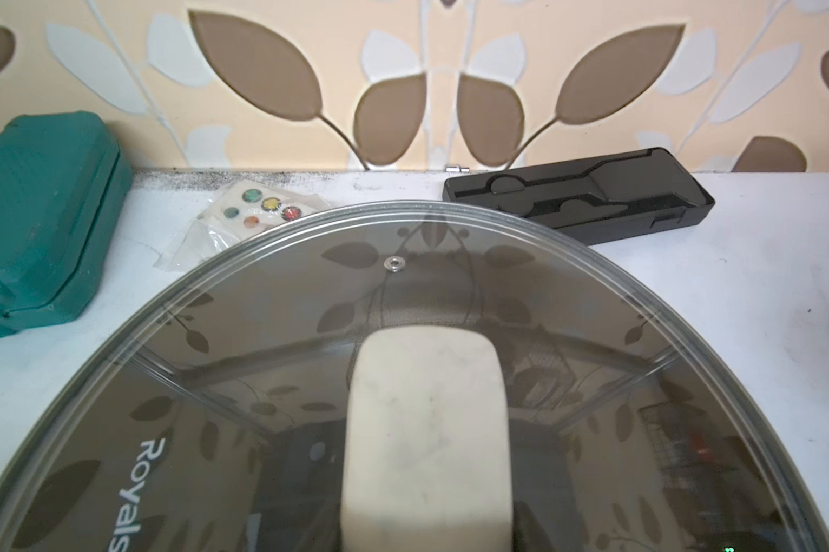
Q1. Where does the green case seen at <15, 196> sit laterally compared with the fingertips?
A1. Left by 30.5 centimeters.

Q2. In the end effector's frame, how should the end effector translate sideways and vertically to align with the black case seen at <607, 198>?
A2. Right by 17.0 centimeters, then up by 2.5 centimeters.

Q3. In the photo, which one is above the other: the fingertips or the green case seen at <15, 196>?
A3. The green case seen at <15, 196>.

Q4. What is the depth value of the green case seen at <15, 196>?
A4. 26.7 centimeters.

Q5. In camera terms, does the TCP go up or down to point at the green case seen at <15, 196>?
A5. Up.

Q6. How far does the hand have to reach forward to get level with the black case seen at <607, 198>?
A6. 29.1 centimeters.

